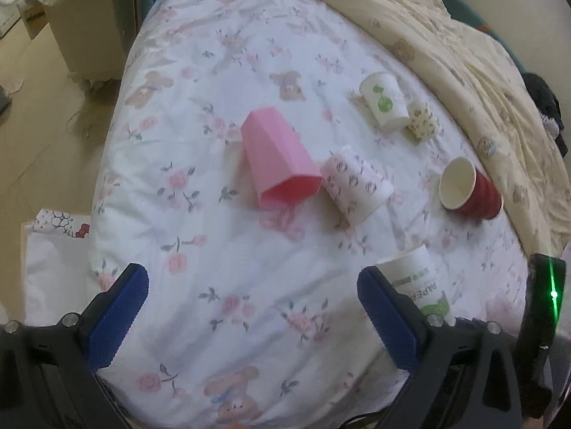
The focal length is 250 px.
<question>To help someone find the printed white paper cup located at (381, 91), should I tell them to look right of the pink cup located at (287, 176) in the image?
[A] no
[B] yes</question>
<answer>B</answer>
<question>Suppose a laser rangefinder on the camera measures both. Which reflection returns later, the printed white paper cup located at (381, 91) or the pink cup located at (287, 176)?
[A] the printed white paper cup
[B] the pink cup</question>
<answer>A</answer>
<question>If the photo is cropped starting at the upper edge, would the printed white paper cup located at (381, 91) be removed before the pink cup located at (287, 176)?
[A] no
[B] yes</question>
<answer>B</answer>
<question>To push the printed white paper cup located at (381, 91) toward the pink cup located at (287, 176), which side of the printed white paper cup located at (381, 91) does my hand go on, left or right, from the camera's view?
[A] left
[B] right</question>
<answer>B</answer>
<question>Does the printed white paper cup located at (381, 91) fall short of being as far from the camera as the pink cup located at (287, 176)?
[A] no
[B] yes</question>
<answer>A</answer>
